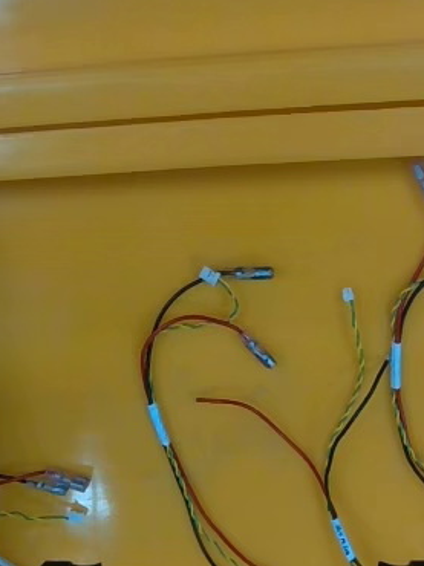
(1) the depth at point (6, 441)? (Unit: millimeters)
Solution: 311 millimeters
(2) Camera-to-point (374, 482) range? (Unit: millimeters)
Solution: 298 millimeters
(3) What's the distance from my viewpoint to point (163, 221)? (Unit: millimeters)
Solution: 267 millimeters
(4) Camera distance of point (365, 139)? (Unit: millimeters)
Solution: 188 millimeters
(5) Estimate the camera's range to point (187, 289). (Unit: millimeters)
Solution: 276 millimeters
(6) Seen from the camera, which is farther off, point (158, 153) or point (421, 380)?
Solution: point (421, 380)
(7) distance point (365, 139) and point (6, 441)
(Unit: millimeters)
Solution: 233 millimeters
